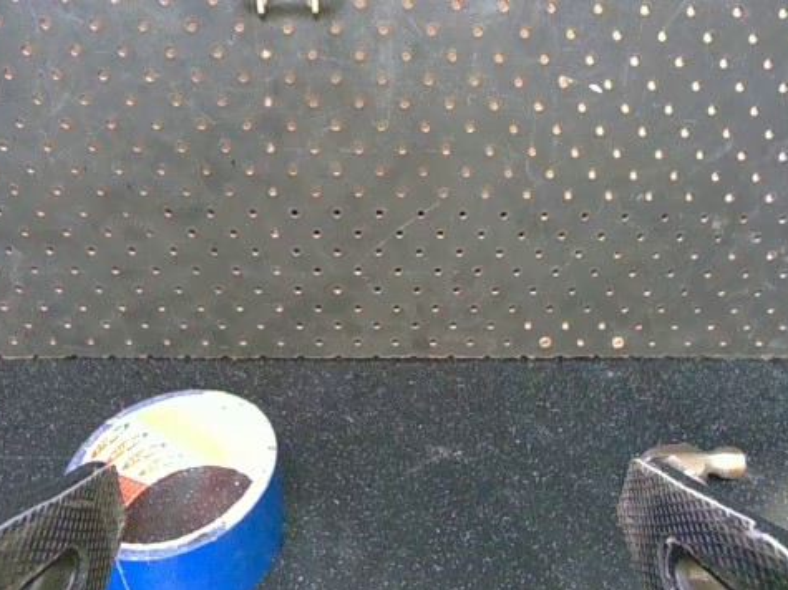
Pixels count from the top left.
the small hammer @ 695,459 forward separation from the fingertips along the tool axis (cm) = 13.4
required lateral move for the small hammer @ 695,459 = right
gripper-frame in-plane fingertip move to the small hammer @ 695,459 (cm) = right by 16.1 and down by 12.6
